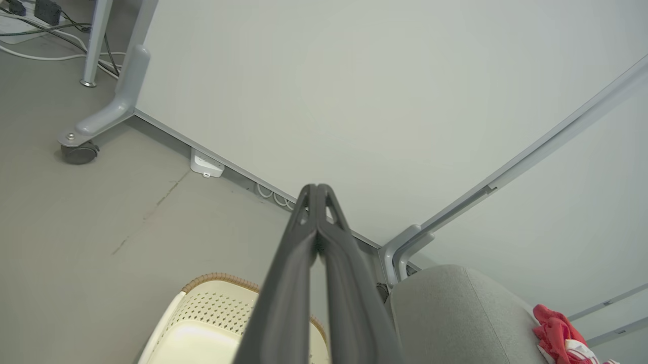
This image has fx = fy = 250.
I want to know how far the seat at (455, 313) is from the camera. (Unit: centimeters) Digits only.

53.8

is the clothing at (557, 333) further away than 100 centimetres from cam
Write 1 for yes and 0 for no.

0

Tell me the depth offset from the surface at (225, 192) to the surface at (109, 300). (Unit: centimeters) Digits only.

-33.8

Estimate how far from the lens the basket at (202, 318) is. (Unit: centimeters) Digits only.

46.3

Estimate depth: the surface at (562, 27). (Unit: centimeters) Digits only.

52.1

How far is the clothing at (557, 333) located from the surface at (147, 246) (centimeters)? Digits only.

85.3

